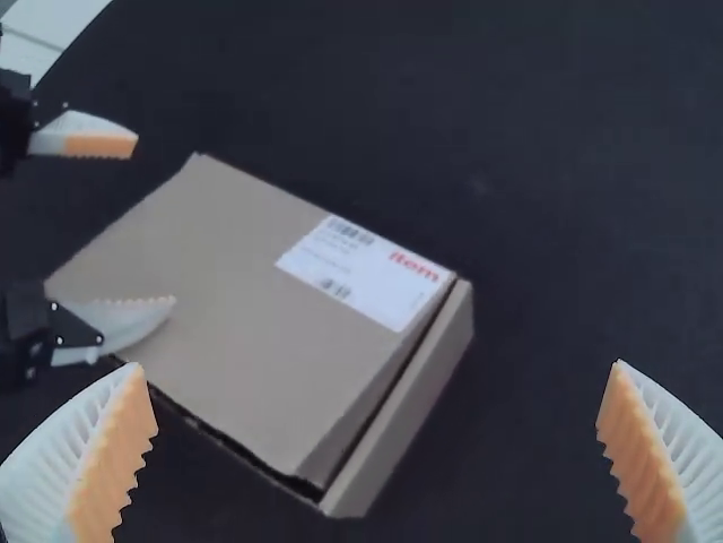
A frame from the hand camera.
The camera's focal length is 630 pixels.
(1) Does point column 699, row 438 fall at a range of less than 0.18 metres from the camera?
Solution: yes
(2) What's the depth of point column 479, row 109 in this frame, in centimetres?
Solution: 43.3
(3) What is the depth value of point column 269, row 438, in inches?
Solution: 10.7
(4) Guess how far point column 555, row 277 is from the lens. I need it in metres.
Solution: 0.375
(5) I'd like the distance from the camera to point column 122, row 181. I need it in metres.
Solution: 0.469
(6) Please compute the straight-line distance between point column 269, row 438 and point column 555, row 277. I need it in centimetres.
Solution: 20.5
